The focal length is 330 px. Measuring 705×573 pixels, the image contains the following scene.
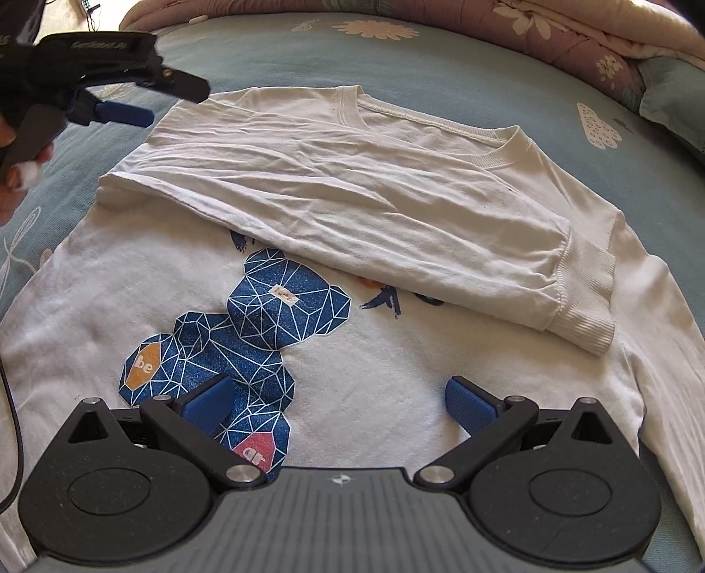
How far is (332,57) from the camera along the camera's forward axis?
0.34 meters

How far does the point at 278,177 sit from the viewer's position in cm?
21.5

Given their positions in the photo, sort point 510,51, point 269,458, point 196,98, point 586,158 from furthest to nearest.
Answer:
point 510,51 → point 586,158 → point 196,98 → point 269,458

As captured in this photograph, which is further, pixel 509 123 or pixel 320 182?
pixel 509 123

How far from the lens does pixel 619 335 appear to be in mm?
144

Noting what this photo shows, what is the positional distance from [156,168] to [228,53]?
0.32 metres

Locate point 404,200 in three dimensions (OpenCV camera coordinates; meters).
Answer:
(0.040, -0.065, 0.197)

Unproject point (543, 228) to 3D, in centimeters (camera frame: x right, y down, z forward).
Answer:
(12.6, -4.7, 17.3)

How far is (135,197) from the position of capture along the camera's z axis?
21.8cm

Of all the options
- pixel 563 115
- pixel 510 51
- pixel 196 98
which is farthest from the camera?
pixel 510 51

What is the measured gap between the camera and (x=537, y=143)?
0.24 meters

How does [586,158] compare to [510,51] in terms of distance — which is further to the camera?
[510,51]

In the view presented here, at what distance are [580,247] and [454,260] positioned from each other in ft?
0.32

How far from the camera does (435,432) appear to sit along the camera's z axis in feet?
0.44

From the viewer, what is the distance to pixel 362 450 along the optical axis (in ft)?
0.43

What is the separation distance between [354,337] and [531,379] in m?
0.09

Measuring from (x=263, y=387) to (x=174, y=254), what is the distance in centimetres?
10.9

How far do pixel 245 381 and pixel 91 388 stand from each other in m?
0.10

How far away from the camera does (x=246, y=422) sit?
0.14 meters

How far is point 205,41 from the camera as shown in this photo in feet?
1.48

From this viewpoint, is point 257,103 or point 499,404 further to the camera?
point 257,103

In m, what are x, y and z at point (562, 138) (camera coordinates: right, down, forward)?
(0.230, -0.172, 0.252)

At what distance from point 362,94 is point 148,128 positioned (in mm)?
233
